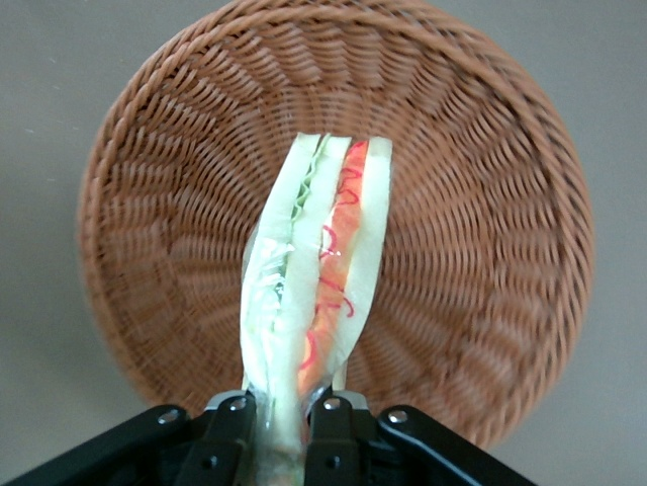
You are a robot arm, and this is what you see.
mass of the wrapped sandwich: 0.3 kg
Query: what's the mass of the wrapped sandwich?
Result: the wrapped sandwich has a mass of 0.3 kg.
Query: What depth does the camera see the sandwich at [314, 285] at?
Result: Its depth is about 13.8 cm.
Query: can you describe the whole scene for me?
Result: the view looks down at a round woven basket sitting on a plain grey surface. in front of it, black gripper fingers hold a sandwich in clear plastic, with white bread and green and orange fillings. nothing else is in the basket that can be seen.
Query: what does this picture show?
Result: a black gripper is holding a wrapped sandwich over a round brown wicker basket on a grey surface.
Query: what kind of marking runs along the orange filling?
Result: there's a thin, squiggly red line along it.
